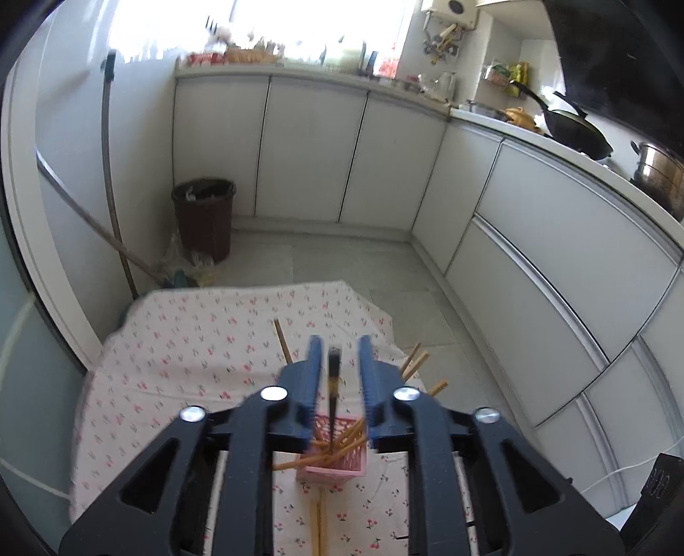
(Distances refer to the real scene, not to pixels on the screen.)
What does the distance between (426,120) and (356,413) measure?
1.18 metres

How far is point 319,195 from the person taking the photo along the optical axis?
3.849 feet

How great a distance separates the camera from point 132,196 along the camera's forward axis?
0.63 m

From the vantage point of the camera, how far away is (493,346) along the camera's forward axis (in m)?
0.80

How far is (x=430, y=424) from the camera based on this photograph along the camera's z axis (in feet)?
0.21

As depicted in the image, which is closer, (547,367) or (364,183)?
(547,367)

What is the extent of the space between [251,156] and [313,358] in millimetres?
1105

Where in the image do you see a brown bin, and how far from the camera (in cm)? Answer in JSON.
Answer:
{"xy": [204, 217], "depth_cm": 82.7}

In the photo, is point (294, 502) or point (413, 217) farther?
point (413, 217)

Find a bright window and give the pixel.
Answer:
(256, 21)

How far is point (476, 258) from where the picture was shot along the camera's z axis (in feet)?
2.97

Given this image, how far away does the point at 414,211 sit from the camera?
4.328 ft

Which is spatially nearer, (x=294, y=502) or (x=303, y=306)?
(x=294, y=502)

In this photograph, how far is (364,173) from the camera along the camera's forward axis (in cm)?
113.6

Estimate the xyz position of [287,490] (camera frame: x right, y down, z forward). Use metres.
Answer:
(-0.074, 0.287, 0.268)

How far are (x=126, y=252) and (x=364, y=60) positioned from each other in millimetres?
1449

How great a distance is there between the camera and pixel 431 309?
3.476 ft

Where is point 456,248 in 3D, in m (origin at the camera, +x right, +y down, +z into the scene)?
(0.480, -0.130, 1.026)

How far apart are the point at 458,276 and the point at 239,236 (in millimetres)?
1004
